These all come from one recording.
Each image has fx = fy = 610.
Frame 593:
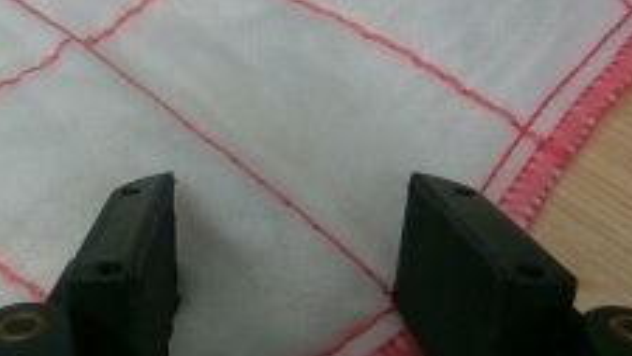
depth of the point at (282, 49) 5.4 inches
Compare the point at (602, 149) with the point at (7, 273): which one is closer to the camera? the point at (7, 273)
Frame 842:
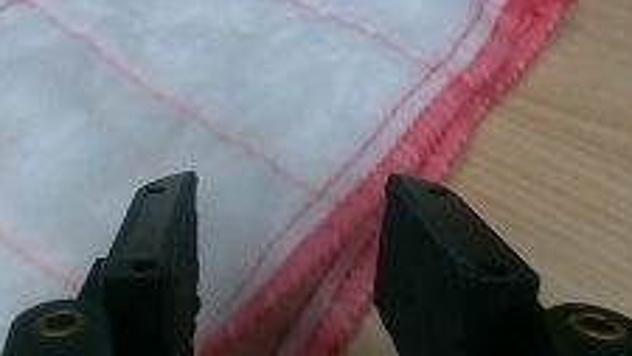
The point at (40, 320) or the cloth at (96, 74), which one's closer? the point at (40, 320)
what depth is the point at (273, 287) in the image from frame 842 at 5.0 inches
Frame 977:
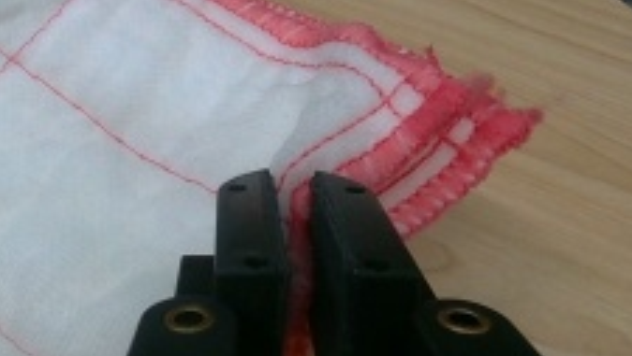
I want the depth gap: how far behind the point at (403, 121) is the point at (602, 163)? 3.9 inches
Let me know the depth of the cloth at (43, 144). 4.8 inches
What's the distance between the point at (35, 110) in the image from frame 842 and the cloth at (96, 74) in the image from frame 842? 0.7 inches
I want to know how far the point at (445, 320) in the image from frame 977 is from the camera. 2.9 inches
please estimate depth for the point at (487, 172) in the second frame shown 5.9 inches
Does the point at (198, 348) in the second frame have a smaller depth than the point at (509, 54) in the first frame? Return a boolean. true
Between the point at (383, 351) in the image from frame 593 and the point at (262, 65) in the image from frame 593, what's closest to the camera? the point at (383, 351) in the image from frame 593
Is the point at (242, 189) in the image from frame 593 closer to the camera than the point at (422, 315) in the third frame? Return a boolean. false
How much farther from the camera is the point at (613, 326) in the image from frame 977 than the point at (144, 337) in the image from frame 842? 4.2 inches
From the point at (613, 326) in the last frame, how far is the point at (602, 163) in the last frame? 2.3 inches
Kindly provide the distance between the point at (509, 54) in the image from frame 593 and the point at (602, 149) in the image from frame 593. 1.1 inches
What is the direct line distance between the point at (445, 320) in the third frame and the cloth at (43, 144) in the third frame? 3.5 inches
